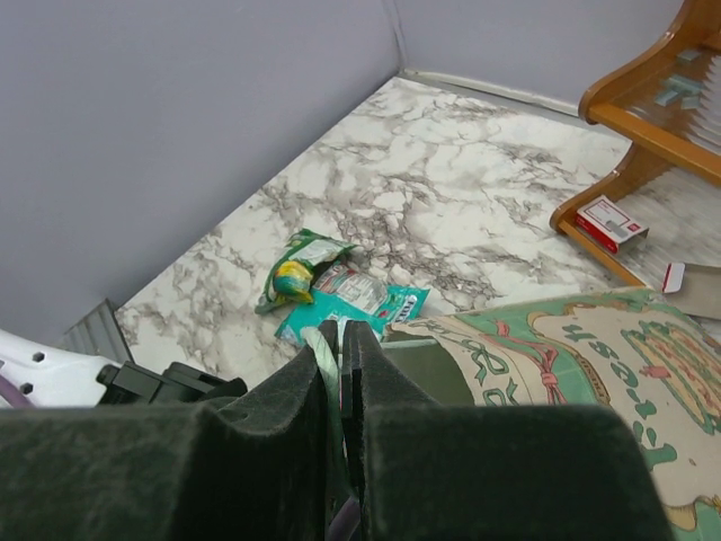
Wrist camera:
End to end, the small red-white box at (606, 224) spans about 7.0 centimeters.
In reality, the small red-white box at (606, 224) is 4.5 centimeters wide.
